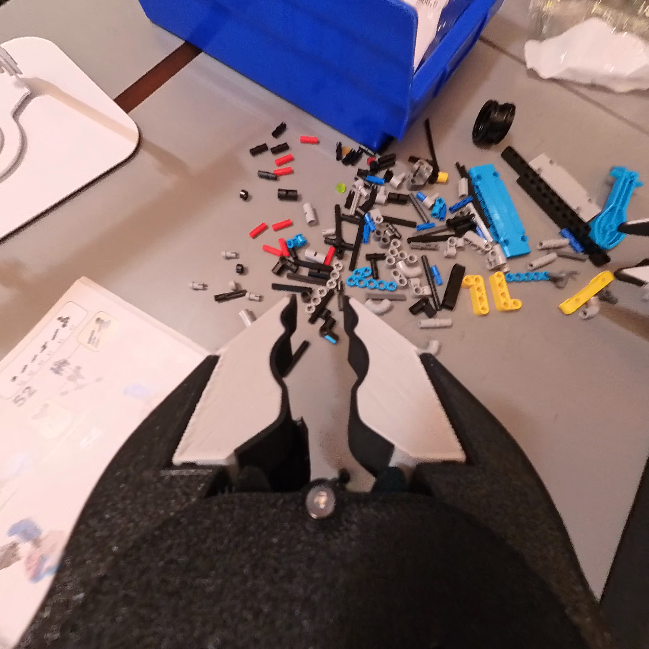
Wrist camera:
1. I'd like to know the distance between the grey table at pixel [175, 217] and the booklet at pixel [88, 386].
I'd say 13.9cm.
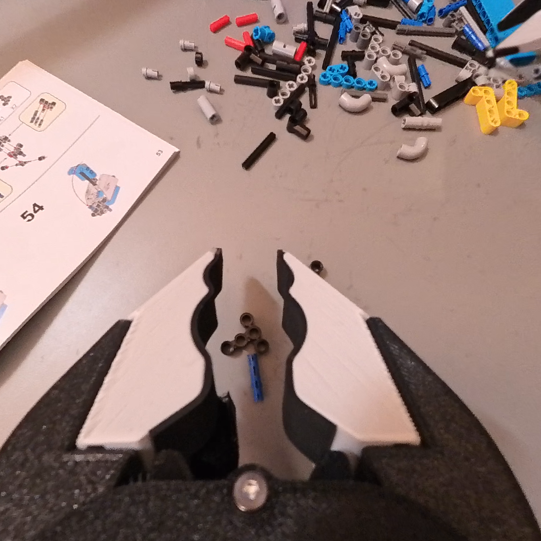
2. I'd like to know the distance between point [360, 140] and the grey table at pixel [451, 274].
I'd say 10.2cm.
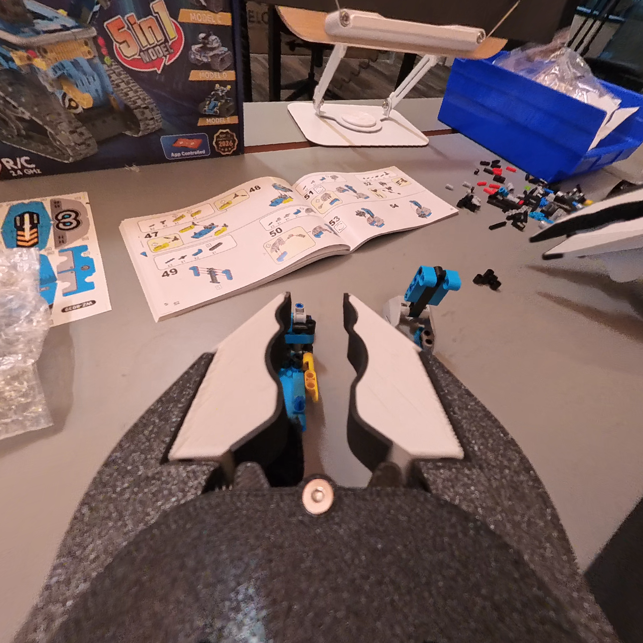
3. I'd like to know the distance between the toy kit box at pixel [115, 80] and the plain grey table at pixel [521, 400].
I'd say 45.3cm.
